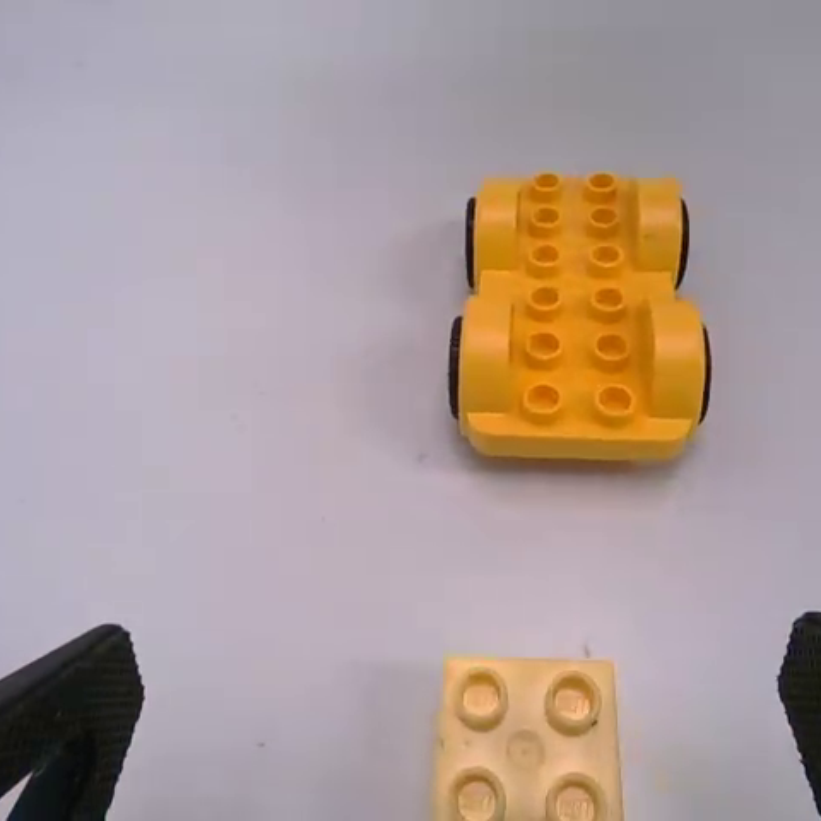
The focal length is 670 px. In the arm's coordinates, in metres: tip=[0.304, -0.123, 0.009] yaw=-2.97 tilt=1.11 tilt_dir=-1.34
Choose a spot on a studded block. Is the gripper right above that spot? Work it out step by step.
Studded block: pixel (527, 750)
Going straight down, the gripper lands at: (480, 707)
Offset right in the picture ≈ 0.008 m
Offset up in the picture ≈ -0.006 m
Picture right, in the arm's axes = (cos(yaw), sin(yaw)) = (cos(-2.97), sin(-2.97)) = (-0.985, -0.171)
Picture up, in the arm's axes = (-sin(yaw), cos(yaw)) = (0.171, -0.985)
Move = offset right × picture right + offset up × picture up = 0.008 × (-0.985, -0.171) + (-0.006) × (0.171, -0.985) = (-0.009, 0.005) m
New position = tip + move = (0.304, -0.123) + (-0.009, 0.005) = (0.295, -0.118) m
Length of the move = √((-0.009)² + 0.005²) = 0.010 m
Lined up (within 0.02 m)? 0.010 < 0.02, so yes
